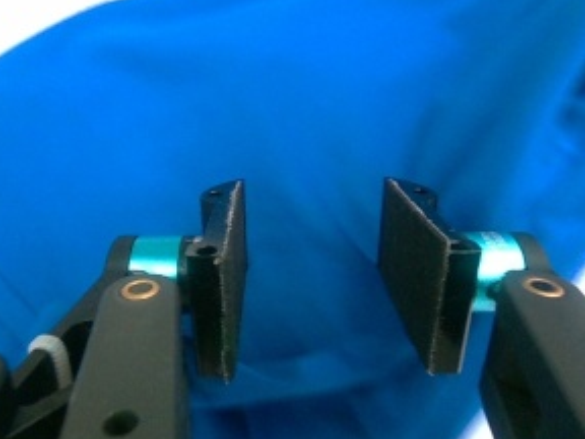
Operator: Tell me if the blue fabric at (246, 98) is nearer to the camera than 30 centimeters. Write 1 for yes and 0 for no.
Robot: 1
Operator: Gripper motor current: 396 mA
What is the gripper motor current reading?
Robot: 396 mA
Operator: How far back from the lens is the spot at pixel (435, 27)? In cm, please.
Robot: approximately 16.7 centimeters
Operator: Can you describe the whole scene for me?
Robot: A gripper with two black jaws is open, with nothing held between them. Bands of shiny teal material show behind each jaw, and the dark arms have brass-coloured rings on them. Blue cloth with soft folds fills most of the background, with bright white areas at some edges.
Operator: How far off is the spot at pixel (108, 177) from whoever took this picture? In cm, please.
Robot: approximately 16.3 centimeters
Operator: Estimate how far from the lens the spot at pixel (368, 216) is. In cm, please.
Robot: approximately 15.5 centimeters
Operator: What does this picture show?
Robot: It shows the open black jaws of a gripper in front of a large piece of blue cloth.
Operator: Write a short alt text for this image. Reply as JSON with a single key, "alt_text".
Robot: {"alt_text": "Two black gripper fingers held open in front of a blue cloth"}
